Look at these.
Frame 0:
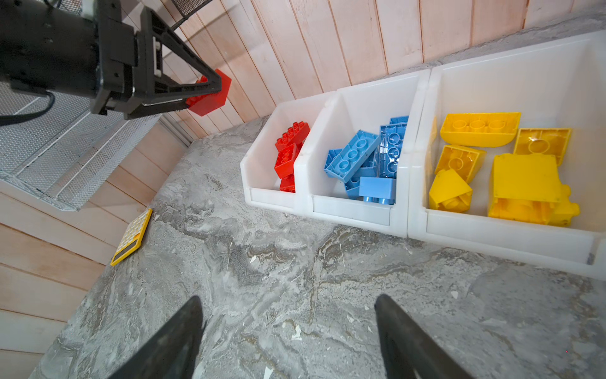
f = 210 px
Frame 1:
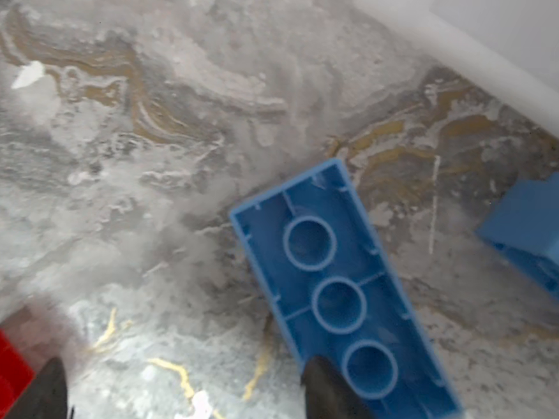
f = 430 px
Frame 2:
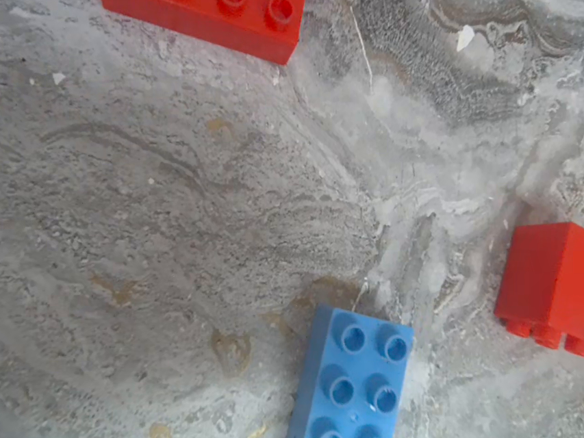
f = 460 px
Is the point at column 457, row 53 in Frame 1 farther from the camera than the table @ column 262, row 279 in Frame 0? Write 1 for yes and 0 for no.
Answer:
0
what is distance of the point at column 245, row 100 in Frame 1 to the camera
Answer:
13.4 cm.
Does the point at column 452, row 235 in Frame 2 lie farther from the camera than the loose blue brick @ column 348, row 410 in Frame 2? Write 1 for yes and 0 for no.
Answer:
1
